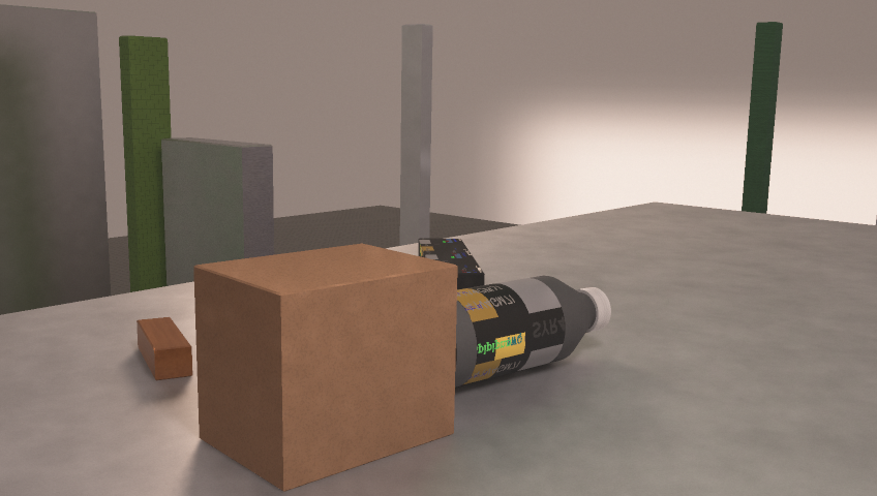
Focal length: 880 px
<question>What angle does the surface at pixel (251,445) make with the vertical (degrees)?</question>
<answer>0</answer>
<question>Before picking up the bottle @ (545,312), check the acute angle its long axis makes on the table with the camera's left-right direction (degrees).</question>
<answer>39</answer>
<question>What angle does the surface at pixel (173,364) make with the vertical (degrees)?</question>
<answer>0</answer>
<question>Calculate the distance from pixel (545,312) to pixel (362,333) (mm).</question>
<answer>168</answer>
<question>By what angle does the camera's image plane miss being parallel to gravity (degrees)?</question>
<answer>10</answer>
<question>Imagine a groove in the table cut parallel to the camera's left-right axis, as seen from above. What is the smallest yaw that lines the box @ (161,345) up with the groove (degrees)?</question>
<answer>64</answer>
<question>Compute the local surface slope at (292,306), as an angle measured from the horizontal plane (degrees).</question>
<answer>90</answer>
